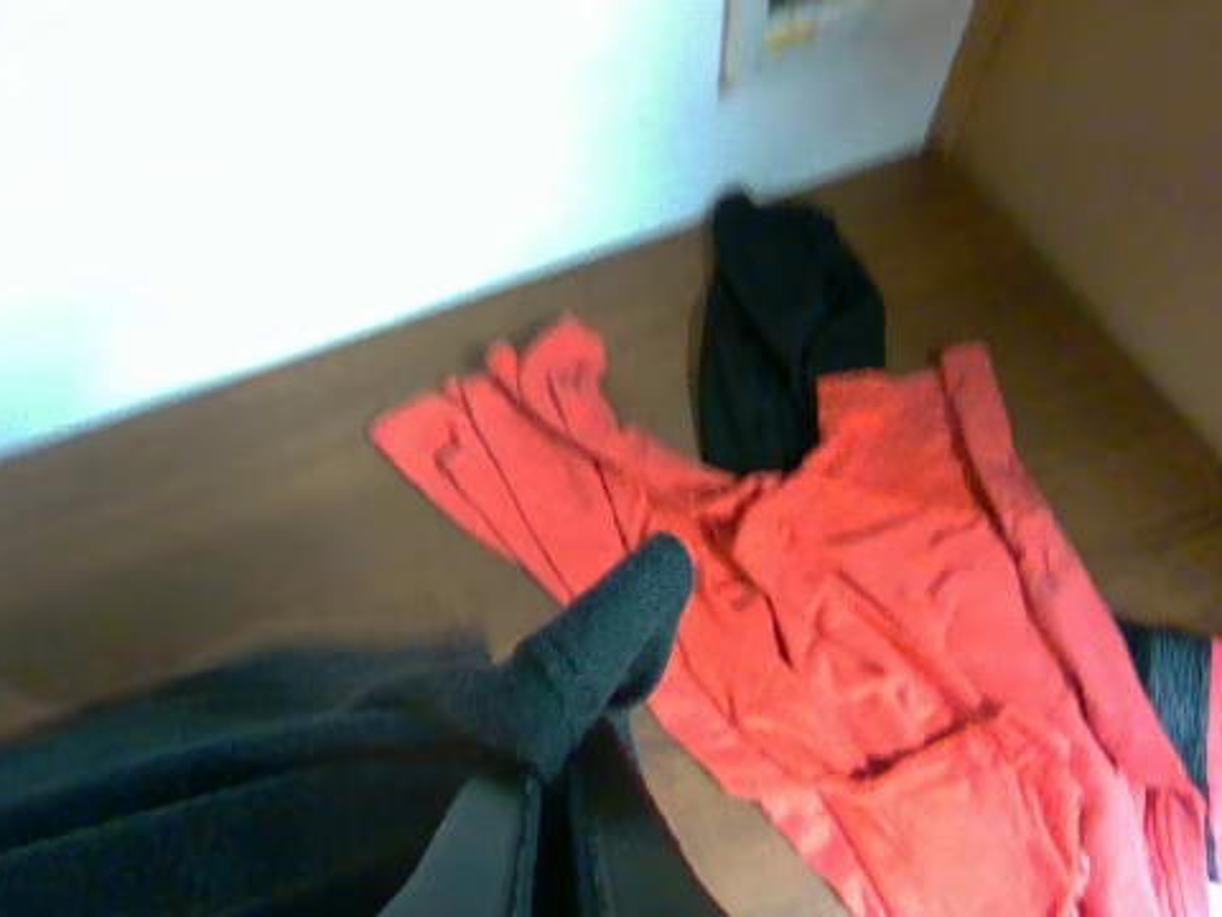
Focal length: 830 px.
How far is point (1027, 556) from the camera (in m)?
0.544
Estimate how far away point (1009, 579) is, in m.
0.543
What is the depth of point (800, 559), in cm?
55.9
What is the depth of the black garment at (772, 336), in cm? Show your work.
Actual size ~ 14.1 cm
Opposite edges: (704, 330), (884, 346)
Apparent size = sqrt((884 - 704)**2 + (346 - 330)**2) = 181 px
Distance = focal length * actual size / apparent size = 830 * 14.1 / 181 = 64.7 cm
